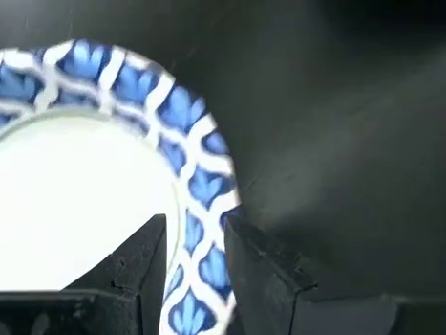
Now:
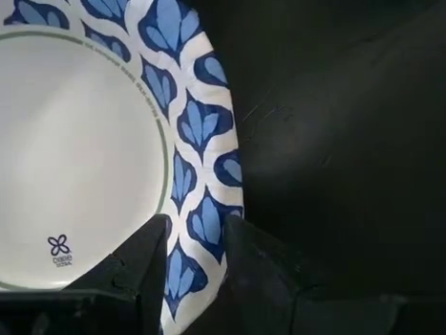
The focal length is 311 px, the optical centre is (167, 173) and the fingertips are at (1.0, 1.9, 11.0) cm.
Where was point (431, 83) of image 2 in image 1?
[407, 141]
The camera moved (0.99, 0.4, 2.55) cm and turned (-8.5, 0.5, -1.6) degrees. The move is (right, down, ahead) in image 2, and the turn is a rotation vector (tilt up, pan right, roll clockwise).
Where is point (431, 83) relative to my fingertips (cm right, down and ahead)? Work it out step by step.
Same point in image 1: (407, 141)
Lens distortion: small
With the camera's turn undone = (407, 141) rotated by (8.5, -0.5, 1.6) degrees = (410, 101)
Shift in x = 410 - 431 = -21 px
Pixels from centre = 410 - 167 = 243 px
Depth = (focal length * move right - pixels from centre * move ahead) / shift = (311 * 0.99 - 243 * 2.55) / (-21) = (307.89 - 619.65) / (-21) = -311.76 / (-21) = 14.8 cm
Right of the camera ~ 12.7 cm
Down from the camera ~ -4.4 cm
From the fingertips = (right, down, depth) - fingertips = (12.7, -4.4, 14.8) - (1.0, 1.9, 11.0) = (11.7, -6.3, 3.8) cm
Would the fingertips close on that exact spot? no
